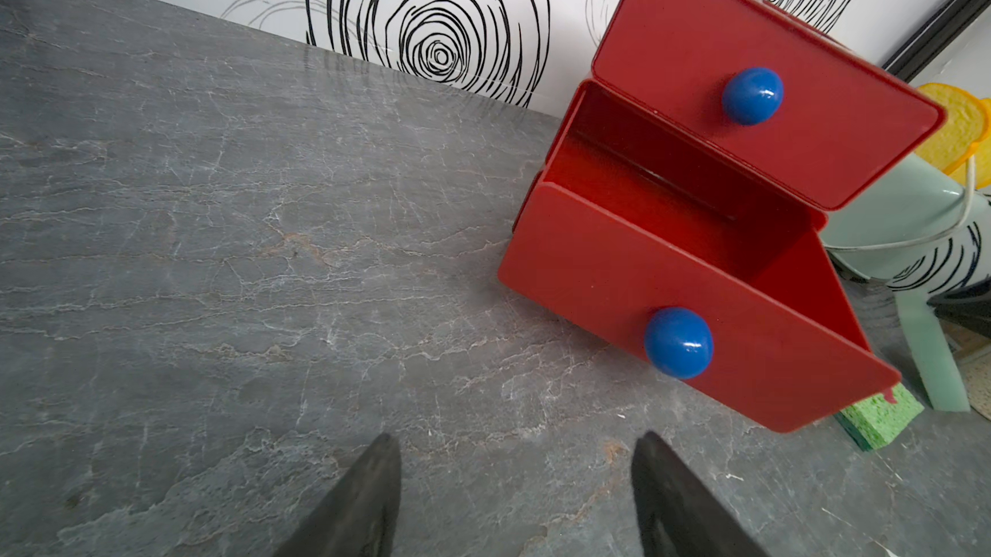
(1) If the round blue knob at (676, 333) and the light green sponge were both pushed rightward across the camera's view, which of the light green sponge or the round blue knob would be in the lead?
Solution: The light green sponge.
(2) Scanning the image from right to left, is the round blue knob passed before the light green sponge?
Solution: No.
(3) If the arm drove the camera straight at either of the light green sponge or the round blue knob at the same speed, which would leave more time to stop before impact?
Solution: The light green sponge.
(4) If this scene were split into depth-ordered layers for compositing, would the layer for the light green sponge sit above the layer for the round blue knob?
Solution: No.
